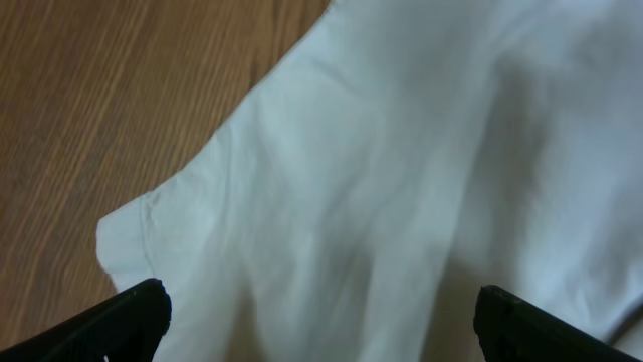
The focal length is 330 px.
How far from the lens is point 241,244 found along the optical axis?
18.1 centimetres

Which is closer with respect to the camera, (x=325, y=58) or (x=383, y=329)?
(x=383, y=329)

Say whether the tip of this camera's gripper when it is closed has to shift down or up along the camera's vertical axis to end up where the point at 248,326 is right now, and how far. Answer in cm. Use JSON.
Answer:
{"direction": "down", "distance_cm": 4.3}

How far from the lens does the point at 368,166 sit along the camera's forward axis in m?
0.179

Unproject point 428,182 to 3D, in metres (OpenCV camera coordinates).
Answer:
(0.056, 0.001, 0.173)

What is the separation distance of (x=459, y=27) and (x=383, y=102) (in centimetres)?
6.3

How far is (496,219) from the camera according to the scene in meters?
0.164

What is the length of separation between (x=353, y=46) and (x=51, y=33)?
0.721 feet

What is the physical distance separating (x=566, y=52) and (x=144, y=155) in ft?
0.824

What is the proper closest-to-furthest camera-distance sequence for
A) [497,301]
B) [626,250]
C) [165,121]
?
[497,301]
[626,250]
[165,121]

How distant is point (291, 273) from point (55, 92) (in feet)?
0.678

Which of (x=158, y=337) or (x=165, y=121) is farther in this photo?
(x=165, y=121)

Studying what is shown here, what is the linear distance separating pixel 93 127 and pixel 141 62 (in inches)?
2.07

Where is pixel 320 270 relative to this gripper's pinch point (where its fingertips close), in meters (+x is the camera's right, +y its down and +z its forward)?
(0.000, 0.013, 0.076)

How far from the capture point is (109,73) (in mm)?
219

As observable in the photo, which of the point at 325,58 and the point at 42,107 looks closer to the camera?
the point at 325,58

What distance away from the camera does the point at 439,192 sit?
0.561 ft

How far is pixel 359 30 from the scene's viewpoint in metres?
0.198

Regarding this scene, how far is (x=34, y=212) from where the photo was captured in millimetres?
205

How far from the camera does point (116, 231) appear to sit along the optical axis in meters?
0.194

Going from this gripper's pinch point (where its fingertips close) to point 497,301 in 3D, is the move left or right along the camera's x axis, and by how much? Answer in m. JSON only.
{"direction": "right", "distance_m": 0.047}

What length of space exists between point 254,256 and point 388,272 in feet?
0.236

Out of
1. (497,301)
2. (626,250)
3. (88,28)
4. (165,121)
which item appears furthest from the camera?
(88,28)

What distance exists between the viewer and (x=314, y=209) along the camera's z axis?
7.04 inches

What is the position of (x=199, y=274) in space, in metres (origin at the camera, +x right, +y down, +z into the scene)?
(-0.069, 0.052, 0.181)

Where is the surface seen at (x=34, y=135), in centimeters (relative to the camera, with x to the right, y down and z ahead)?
(-19.4, -3.1, 21.8)

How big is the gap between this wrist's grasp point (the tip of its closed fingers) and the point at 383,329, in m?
0.083
